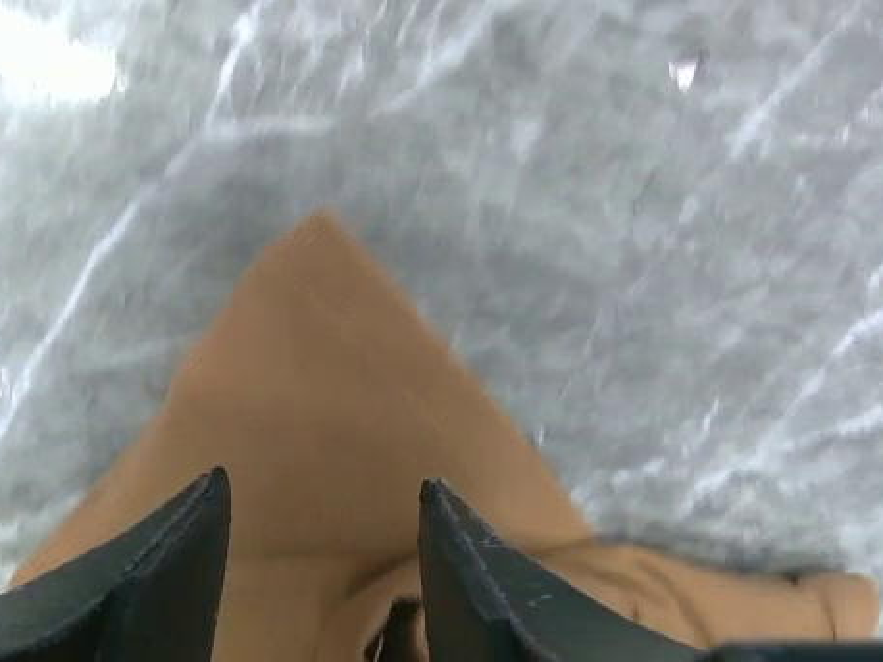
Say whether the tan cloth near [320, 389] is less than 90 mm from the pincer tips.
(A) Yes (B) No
A
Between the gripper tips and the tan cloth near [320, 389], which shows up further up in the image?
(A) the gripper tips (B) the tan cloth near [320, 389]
B
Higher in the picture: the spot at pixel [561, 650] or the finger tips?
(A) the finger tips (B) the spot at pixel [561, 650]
A
